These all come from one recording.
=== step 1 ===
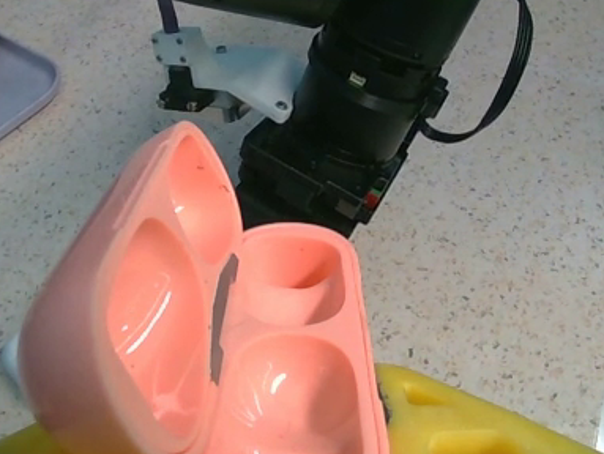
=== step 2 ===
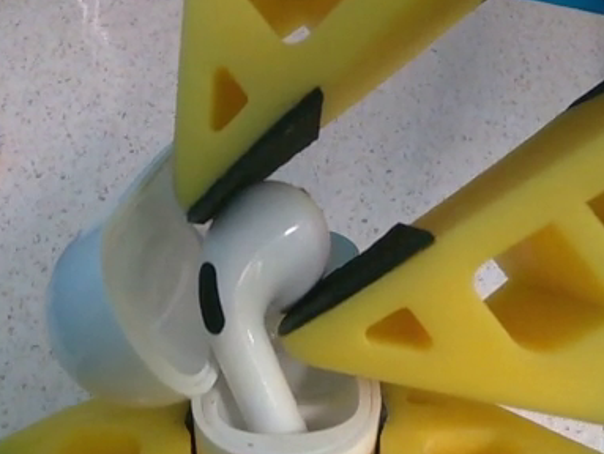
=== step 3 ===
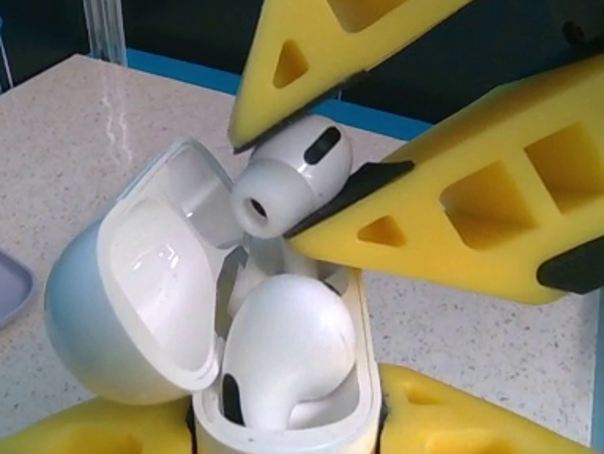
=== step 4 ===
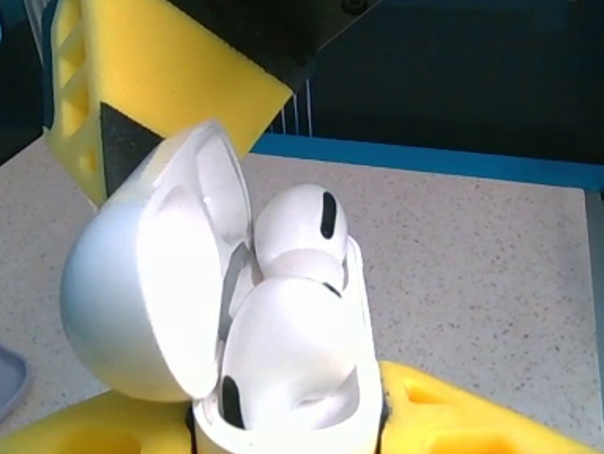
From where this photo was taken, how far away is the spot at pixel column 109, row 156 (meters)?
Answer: 0.103 meters
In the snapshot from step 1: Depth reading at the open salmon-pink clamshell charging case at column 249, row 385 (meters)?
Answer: 0.073 meters
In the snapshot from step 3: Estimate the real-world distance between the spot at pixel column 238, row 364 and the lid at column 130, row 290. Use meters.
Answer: 0.014 meters
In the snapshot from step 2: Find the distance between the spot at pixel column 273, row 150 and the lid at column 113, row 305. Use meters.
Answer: 0.023 meters
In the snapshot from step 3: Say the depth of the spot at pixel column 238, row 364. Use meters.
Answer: 0.067 meters
